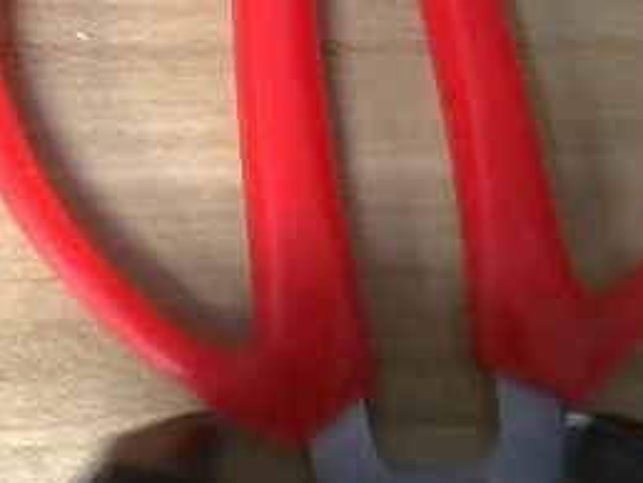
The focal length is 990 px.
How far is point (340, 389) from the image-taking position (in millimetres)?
104

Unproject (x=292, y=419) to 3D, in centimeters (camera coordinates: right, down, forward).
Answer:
(-0.3, 1.9, 10.4)

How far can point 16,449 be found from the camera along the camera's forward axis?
0.107 metres

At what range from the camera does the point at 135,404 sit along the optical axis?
10.8 cm

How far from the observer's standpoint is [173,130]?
0.115 m

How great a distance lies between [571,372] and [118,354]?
0.050m

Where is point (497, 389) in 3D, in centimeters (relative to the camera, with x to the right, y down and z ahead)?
(1.9, 1.6, 10.5)

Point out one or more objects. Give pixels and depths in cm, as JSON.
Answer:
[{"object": "red-handled scissors", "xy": [290, 135], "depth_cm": 11.1}]

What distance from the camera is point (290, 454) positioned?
107mm

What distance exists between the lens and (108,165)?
0.114 metres

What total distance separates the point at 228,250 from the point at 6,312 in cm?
2.6

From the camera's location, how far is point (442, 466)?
103 millimetres

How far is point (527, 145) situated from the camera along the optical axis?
11.1 cm

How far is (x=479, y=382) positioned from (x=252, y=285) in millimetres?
27

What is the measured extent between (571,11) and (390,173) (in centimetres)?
2.9
